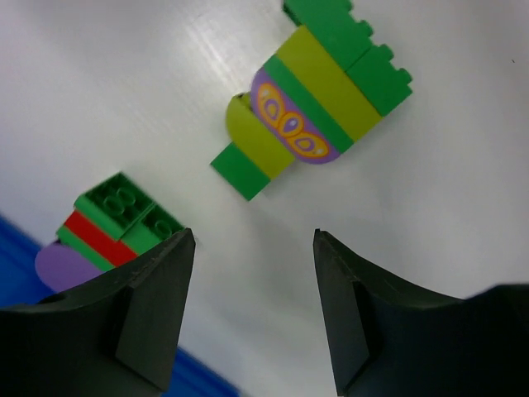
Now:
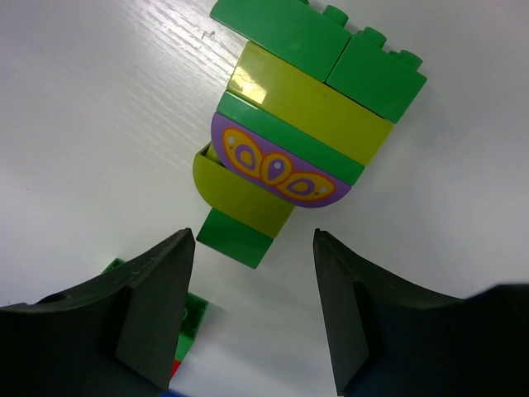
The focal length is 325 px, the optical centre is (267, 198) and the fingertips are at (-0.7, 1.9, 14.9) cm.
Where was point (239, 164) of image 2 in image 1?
[264, 113]
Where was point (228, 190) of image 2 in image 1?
[249, 131]
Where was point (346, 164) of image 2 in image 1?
[342, 136]
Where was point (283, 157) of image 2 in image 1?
[299, 118]
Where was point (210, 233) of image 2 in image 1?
[223, 161]
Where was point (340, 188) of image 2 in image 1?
[332, 154]
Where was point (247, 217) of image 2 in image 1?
[256, 156]
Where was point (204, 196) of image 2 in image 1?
[228, 130]
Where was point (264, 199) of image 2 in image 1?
[273, 146]
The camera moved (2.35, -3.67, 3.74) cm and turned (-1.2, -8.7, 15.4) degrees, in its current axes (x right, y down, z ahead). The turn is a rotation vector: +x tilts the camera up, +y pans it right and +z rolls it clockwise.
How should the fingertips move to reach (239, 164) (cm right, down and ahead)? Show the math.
Match in image 1: (264, 113)
Lens distortion: small
With the camera's turn undone = (264, 113) rotated by (1.2, 8.7, -15.4) degrees = (289, 103)
Shift in y = 103 − 164 = -61 px
Pixels from centre = 103 − 198 = -95 px
Depth = (focal length × move down − pixels from centre × move ahead) / shift = (325 × (-3.67) − (-95) × 3.74) / (-61) = (-1192.75 − (-355.3)) / (-61) = -837.45 / (-61) = 13.7 cm
Right of the camera = (x − centre x) × depth / focal length = (239 − 267) × 13.7 / 325 = -1.2 cm
Down from the camera = (y − centre y) × depth / focal length = (164 − 198) × 13.7 / 325 = -1.4 cm
From the fingertips = (right, down, depth) − fingertips = (-1.2, -1.4, 13.7) − (-0.7, 1.9, 14.9) = (-0.5, -3.3, -1.2) cm
Is that point where the fingertips would close? no
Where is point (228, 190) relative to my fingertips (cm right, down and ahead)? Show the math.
Match in image 1: (249, 131)
Lens distortion: small
With the camera's turn undone = (249, 131) rotated by (1.2, 8.7, -15.4) degrees = (280, 125)
Shift in y = 125 − 190 = -65 px
Pixels from centre = 125 − 198 = -73 px
Depth = (focal length × move down − pixels from centre × move ahead) / shift = (325 × (-3.67) − (-73) × 3.74) / (-65) = (-1192.75 − (-273.02)) / (-65) = -919.73 / (-65) = 14.1 cm
Right of the camera = (x − centre x) × depth / focal length = (228 − 267) × 14.1 / 325 = -1.7 cm
Down from the camera = (y − centre y) × depth / focal length = (190 − 198) × 14.1 / 325 = -0.3 cm
From the fingertips = (right, down, depth) − fingertips = (-1.7, -0.3, 14.1) − (-0.7, 1.9, 14.9) = (-1.0, -2.2, -0.8) cm
Is that point where the fingertips would close? no
